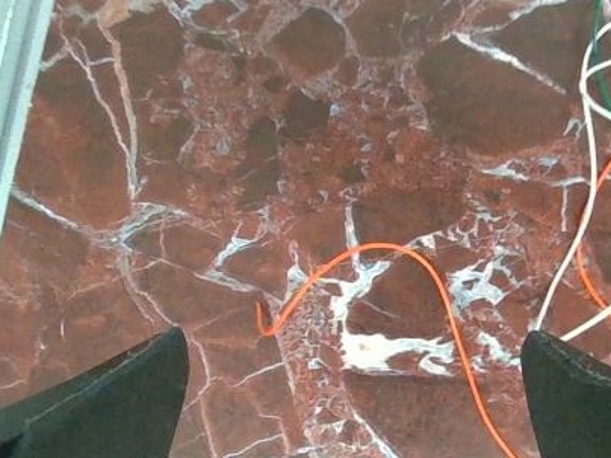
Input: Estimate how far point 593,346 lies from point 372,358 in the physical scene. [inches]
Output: 3.8 inches
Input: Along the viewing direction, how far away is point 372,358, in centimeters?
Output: 26.4 centimeters
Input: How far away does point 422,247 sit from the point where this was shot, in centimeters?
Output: 26.6 centimeters
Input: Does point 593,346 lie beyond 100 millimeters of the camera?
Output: Yes
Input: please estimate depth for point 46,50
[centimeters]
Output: 31.1 centimeters
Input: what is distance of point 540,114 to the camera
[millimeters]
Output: 264 millimeters
